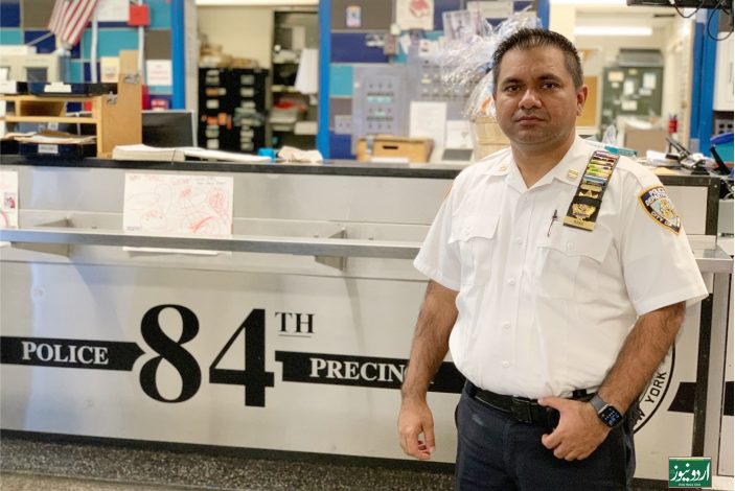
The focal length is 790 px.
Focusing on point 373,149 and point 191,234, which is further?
point 373,149

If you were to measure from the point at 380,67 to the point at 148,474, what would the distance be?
13.6ft

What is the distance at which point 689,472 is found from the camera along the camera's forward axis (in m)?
2.44

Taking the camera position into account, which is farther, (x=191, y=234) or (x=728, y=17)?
(x=728, y=17)

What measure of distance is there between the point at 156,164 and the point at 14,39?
4687 mm

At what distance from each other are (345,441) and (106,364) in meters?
0.91

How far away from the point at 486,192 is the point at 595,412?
50cm

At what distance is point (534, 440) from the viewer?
1.53 m

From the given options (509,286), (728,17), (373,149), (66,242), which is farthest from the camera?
(373,149)

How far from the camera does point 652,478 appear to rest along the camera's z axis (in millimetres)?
2641

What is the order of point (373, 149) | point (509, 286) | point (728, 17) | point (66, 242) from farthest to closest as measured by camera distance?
point (373, 149)
point (728, 17)
point (66, 242)
point (509, 286)

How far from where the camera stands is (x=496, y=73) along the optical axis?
5.31ft

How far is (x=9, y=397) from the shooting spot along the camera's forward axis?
2.97m

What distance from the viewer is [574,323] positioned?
1.51 m

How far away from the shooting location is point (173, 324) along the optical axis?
111 inches

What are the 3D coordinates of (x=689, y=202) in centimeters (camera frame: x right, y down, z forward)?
(100, -13, 245)

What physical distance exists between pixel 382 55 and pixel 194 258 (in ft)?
12.4

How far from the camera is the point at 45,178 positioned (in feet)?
9.30

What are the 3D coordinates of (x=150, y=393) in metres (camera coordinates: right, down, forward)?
(-0.79, 0.53, 2.86)

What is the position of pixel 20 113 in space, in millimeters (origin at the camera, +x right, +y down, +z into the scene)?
(-1275, -486, 2906)

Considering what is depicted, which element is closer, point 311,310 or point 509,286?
point 509,286

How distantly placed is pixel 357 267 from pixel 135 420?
3.31 ft

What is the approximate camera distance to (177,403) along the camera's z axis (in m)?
2.85
